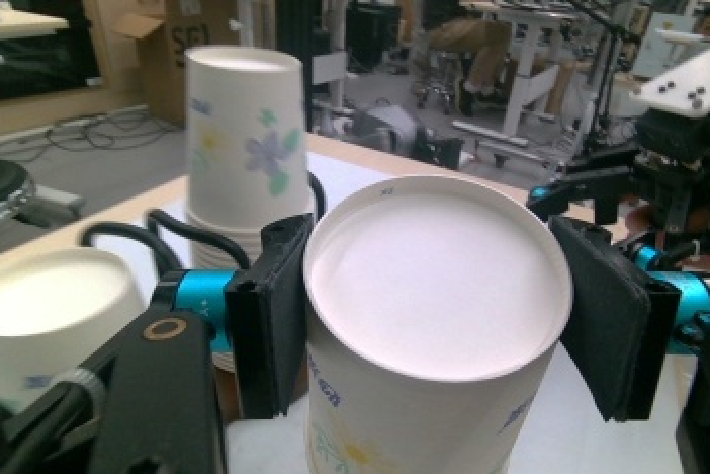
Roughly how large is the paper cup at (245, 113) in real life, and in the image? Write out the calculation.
Actual size ≈ 9.1 cm
Edges: (244, 48), (249, 228)
Apparent size = sqrt((249 - 244)^2 + (228 - 48)^2) = 180 px
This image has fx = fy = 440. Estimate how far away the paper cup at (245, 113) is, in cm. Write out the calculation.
Depth = focal length * actual size / apparent size = 440 * 9.1 / 180 = 22.2 cm
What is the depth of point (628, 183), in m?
0.322
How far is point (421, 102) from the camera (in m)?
3.311
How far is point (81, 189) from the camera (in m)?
1.694
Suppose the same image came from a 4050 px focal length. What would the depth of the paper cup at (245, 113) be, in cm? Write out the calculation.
Depth = focal length * actual size / apparent size = 4050 * 9.1 / 180 = 204.8 cm
